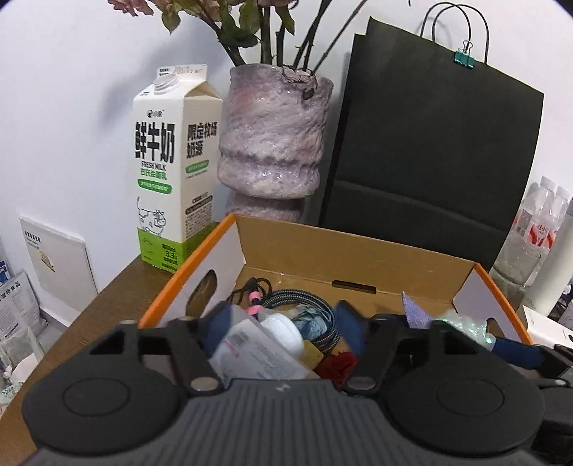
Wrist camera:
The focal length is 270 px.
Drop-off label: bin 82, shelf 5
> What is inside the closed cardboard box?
The cardboard box is actually open, and it holds a jumble of small items, including a coiled black cord.
> Camera distance of the labelled packet at (258, 355)? Roughly is fine. Say it as you would aloud.
Fifteen centimetres.
> Distance of the tabletop at (118, 294) from the lens? Roughly is fine. Say it as you would aloud.
Twenty-five centimetres.
> Given the milk carton at (172, 172) and the spot at pixel (94, 107), return the one closer to the camera.
The milk carton at (172, 172).
> Camera distance of the black paper bag at (437, 143)? Roughly is fine. Say it as you would aloud.
Twenty-six centimetres.
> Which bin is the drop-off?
Bin 82.
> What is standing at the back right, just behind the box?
It is a black paper bag with handles.
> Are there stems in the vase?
Yes, there are.
